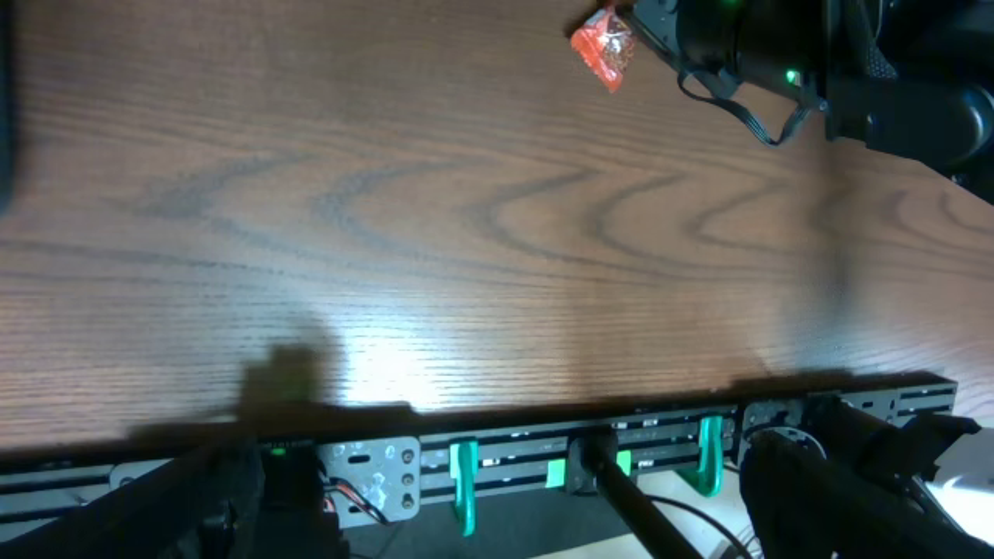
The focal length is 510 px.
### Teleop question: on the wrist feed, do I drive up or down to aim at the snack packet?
up

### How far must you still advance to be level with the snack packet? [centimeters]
35.6

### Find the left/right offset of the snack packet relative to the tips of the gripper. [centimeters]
7.7 right

